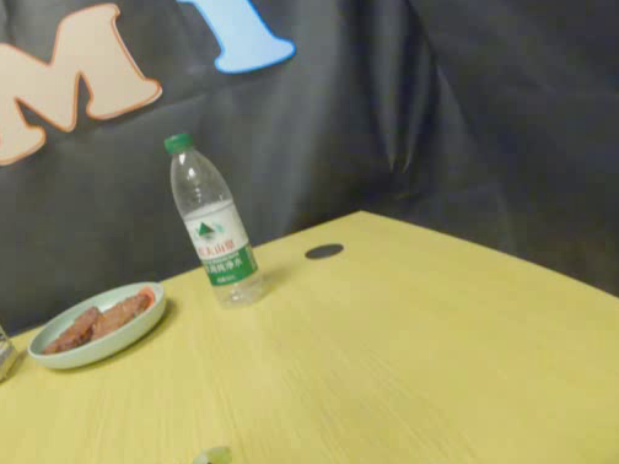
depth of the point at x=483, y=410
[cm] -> Seen from the camera, the point at x=483, y=410 lies at a depth of 21.9 cm.
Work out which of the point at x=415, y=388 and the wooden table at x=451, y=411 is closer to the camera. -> Weighing the point at x=415, y=388 against the wooden table at x=451, y=411 for camera distance, the nearer is the wooden table at x=451, y=411.
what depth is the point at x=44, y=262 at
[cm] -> In camera coordinates, the point at x=44, y=262 has a depth of 73.6 cm.
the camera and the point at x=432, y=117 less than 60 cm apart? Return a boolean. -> false
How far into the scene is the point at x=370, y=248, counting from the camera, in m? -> The distance between the lens and the point at x=370, y=248 is 0.594 m.
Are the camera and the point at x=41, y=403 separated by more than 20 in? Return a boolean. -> false
